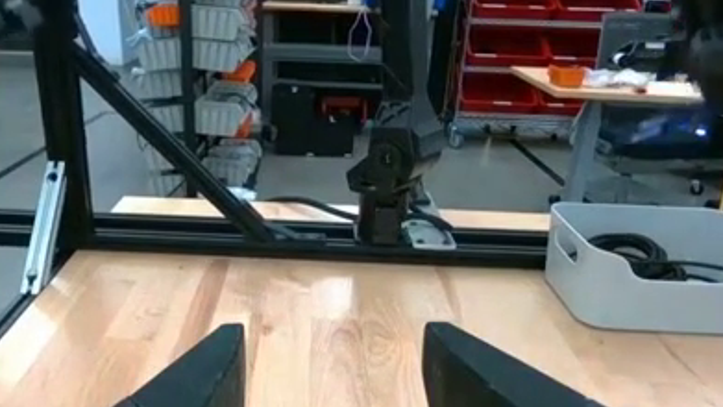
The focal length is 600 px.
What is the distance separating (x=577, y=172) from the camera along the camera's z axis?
2.792 meters

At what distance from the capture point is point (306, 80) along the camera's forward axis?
3.817 m

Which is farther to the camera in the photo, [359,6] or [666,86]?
[359,6]

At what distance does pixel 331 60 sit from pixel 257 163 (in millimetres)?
961

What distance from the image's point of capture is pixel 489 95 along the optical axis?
4008 mm

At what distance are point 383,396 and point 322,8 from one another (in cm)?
357.6

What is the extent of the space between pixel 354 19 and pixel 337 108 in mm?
579

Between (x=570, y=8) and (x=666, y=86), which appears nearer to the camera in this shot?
(x=666, y=86)

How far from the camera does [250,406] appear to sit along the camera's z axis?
430 millimetres

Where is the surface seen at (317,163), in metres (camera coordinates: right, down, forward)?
(-0.274, -0.232, 3.557)

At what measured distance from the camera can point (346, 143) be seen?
3.782m

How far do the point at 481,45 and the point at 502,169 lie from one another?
811mm

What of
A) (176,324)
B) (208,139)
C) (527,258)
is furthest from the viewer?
(208,139)

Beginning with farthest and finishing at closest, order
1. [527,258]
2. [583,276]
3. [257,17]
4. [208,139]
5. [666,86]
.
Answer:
[257,17]
[208,139]
[666,86]
[527,258]
[583,276]

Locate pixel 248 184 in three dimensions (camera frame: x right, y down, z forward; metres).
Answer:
(-0.550, -0.093, 2.851)

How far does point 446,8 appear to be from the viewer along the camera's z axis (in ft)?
12.572

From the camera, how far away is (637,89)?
237.6cm

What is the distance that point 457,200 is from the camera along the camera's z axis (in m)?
3.178

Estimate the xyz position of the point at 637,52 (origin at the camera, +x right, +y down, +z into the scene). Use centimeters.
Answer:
(105.1, -57.9, 252.8)

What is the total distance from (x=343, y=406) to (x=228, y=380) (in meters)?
0.384

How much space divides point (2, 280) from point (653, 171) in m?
3.118

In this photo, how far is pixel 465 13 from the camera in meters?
3.845

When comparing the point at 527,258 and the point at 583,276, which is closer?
the point at 583,276
